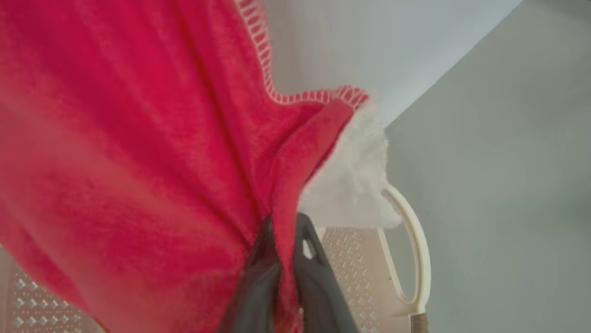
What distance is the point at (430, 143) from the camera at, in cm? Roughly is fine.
That's 52 cm.
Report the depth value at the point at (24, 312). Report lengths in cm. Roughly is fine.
Roughly 18 cm from the viewpoint.
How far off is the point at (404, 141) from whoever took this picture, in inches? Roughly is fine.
20 in from the camera.
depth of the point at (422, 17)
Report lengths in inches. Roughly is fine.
Roughly 7 in from the viewpoint.
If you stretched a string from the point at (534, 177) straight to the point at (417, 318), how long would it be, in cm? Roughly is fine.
It's about 53 cm.
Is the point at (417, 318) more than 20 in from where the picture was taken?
no
